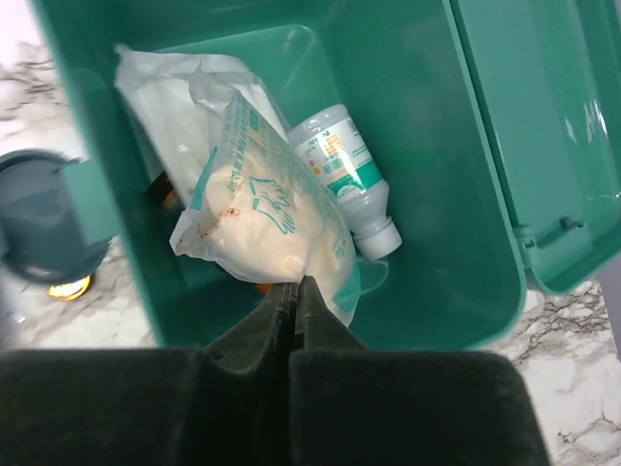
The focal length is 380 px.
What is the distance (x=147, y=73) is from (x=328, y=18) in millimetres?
127

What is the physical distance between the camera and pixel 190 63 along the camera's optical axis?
0.690 ft

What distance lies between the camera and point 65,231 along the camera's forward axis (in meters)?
0.134

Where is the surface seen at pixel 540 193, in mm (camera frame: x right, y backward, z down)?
(138, -228, -25)

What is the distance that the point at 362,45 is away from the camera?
22.6 centimetres

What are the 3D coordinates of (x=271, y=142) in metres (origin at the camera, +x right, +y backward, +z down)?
(-0.016, -0.147, -0.036)

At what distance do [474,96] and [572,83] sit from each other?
0.146m

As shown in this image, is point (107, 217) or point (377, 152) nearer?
point (107, 217)

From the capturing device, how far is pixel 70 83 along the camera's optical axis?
0.413ft

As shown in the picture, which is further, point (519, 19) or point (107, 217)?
point (519, 19)

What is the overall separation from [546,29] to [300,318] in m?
0.267

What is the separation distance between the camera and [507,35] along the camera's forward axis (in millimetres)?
224

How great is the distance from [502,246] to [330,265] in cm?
8.5

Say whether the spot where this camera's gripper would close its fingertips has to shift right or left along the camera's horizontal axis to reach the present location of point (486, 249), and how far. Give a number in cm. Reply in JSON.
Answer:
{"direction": "right", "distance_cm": 9.1}

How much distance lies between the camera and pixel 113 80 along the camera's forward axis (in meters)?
0.190

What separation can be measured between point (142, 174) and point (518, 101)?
22.3 cm

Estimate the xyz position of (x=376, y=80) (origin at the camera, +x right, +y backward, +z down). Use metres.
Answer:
(0.038, -0.225, -0.093)

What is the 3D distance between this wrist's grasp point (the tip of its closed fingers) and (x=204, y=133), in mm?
101

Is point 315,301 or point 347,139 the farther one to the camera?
point 347,139

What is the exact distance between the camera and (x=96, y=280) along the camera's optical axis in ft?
0.783

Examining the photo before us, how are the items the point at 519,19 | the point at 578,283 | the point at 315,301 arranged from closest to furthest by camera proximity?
the point at 315,301 → the point at 578,283 → the point at 519,19

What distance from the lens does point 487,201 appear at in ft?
0.576

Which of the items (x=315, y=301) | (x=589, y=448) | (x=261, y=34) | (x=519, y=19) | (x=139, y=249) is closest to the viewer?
(x=315, y=301)

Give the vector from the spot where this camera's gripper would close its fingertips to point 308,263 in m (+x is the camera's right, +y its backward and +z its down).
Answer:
(0.004, 0.011, -0.009)

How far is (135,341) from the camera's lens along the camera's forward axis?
245 mm

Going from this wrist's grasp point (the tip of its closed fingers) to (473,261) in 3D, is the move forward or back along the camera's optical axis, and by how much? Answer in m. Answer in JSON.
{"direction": "forward", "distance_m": 0.049}

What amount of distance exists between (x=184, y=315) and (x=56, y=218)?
93 millimetres
